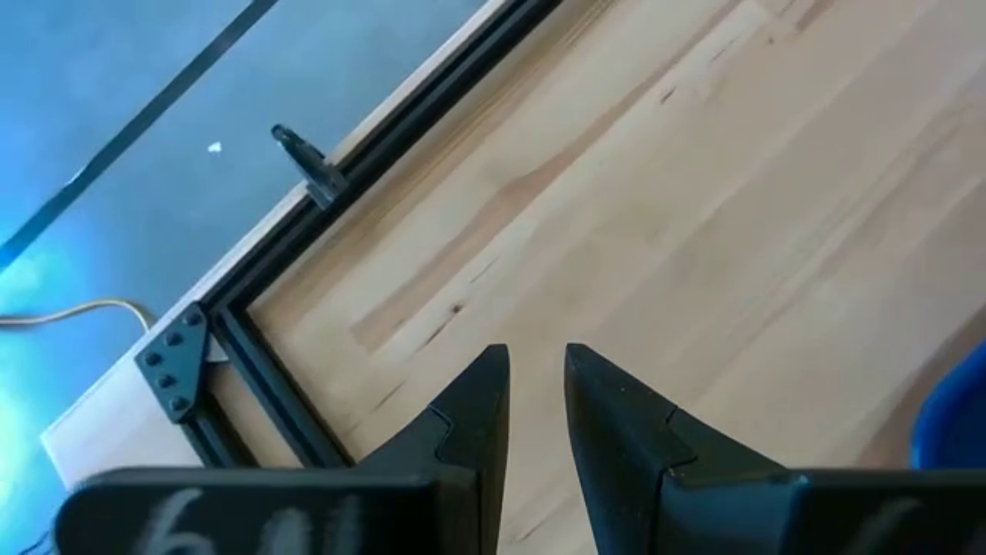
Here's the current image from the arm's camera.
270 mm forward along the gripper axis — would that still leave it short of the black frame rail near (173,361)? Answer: Nope
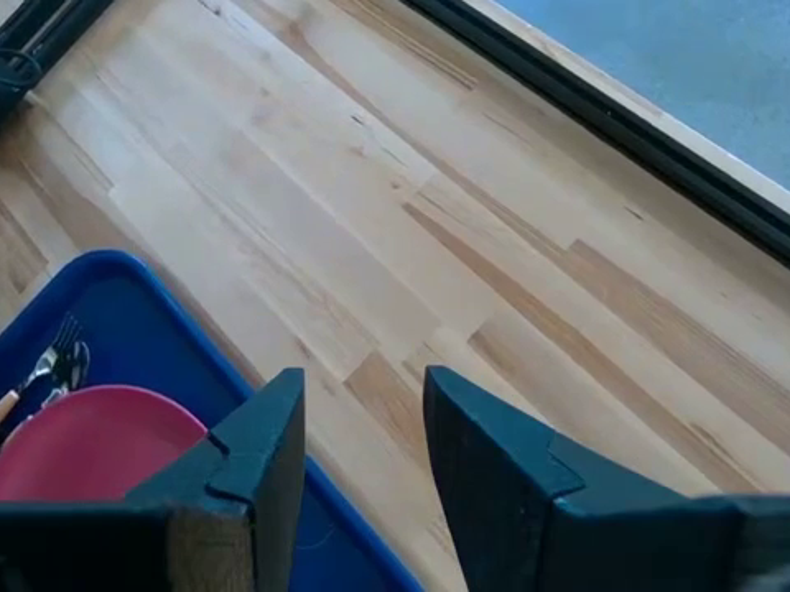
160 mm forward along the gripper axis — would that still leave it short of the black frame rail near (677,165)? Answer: Yep
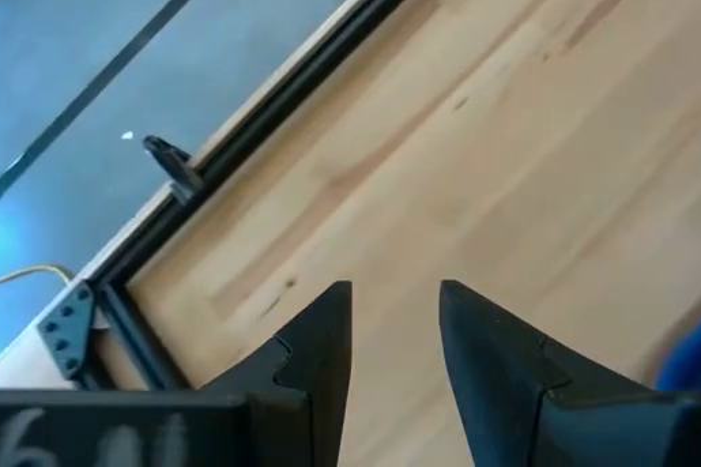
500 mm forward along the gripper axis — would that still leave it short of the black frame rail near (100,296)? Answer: Nope
